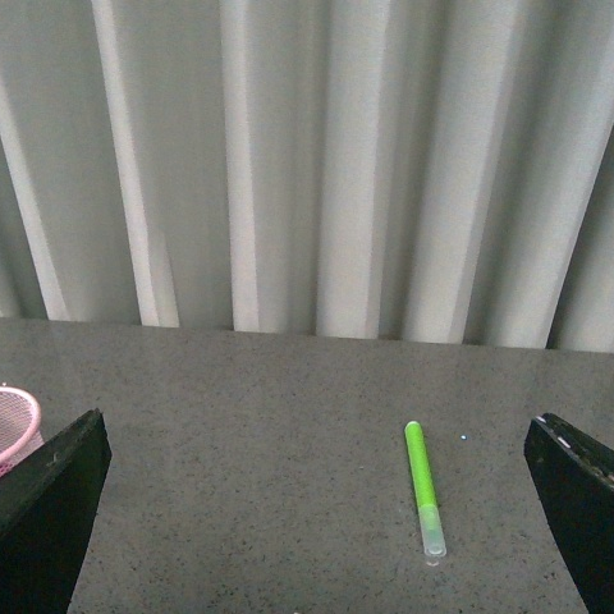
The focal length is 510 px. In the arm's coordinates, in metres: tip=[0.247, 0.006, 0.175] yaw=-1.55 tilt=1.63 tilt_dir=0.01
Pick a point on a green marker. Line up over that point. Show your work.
Green marker: pixel (425, 490)
Going straight down, the gripper lands: below the image
Gap right in the image ≈ 0.113 m
Gap up in the image ≈ 0.220 m
Image right, in the arm's axes = (cos(yaw), sin(yaw)) = (cos(-1.55), sin(-1.55)) = (0.021, -1.000)
Image up, in the arm's axes = (-sin(yaw), cos(yaw)) = (1.000, 0.021)
Move = gap right × image right + gap up × image up = 0.113 × (0.021, -1.000) + 0.220 × (1.000, 0.021) = (0.222, -0.108) m
Target = tip + move = (0.247, 0.006) + (0.222, -0.108) = (0.469, -0.102) m
Length of the move = √(0.222² + (-0.108)²) = 0.247 m
Lined up before moving (within 0.02 m)? 0.247 ≥ 0.02, so no
